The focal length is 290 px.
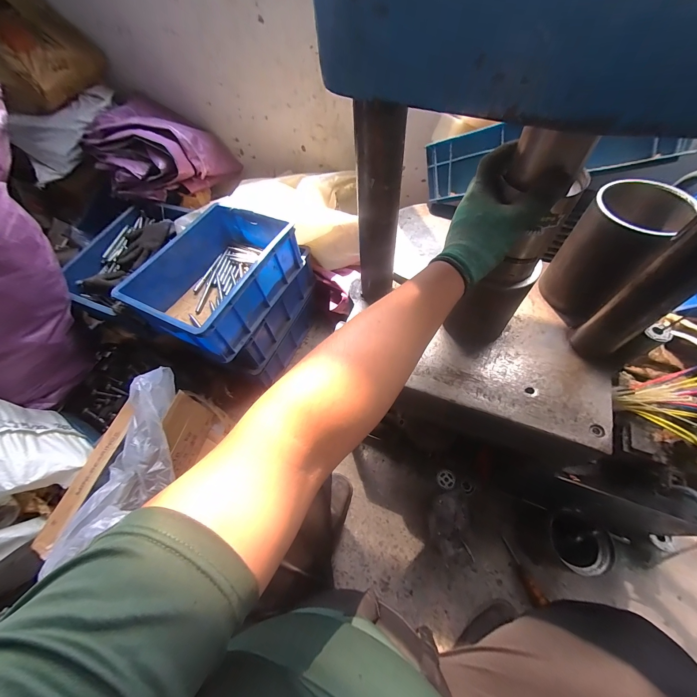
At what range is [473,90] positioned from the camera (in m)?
0.240

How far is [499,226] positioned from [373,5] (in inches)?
8.58

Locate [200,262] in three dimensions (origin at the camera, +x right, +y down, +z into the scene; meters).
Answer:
(-0.443, -0.258, 0.878)

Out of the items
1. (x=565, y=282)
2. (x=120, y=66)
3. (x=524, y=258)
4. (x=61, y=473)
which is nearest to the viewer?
(x=524, y=258)

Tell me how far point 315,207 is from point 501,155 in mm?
727

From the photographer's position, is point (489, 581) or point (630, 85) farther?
point (489, 581)

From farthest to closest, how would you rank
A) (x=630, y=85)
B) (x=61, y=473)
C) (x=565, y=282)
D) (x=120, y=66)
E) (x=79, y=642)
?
(x=120, y=66), (x=61, y=473), (x=565, y=282), (x=630, y=85), (x=79, y=642)

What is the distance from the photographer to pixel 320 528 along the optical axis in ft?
1.425

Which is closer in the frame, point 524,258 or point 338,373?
point 338,373

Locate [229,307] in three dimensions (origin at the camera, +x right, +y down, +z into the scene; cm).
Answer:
(-27.2, -9.3, 66.7)

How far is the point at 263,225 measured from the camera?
841 millimetres

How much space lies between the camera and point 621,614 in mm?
353

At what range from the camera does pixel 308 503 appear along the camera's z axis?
0.240 m

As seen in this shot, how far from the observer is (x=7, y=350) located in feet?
2.106

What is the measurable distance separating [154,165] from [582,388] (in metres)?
1.189

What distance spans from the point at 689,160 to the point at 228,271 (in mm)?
1059

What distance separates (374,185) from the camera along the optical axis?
1.294ft

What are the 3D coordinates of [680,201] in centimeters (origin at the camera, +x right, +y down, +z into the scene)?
(49.9, -22.1, 43.9)

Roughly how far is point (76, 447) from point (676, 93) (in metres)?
1.122

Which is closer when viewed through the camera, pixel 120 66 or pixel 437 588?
pixel 437 588

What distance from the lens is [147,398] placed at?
1.908 ft

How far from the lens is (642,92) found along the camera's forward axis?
8.11 inches

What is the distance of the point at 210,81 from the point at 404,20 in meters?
1.031
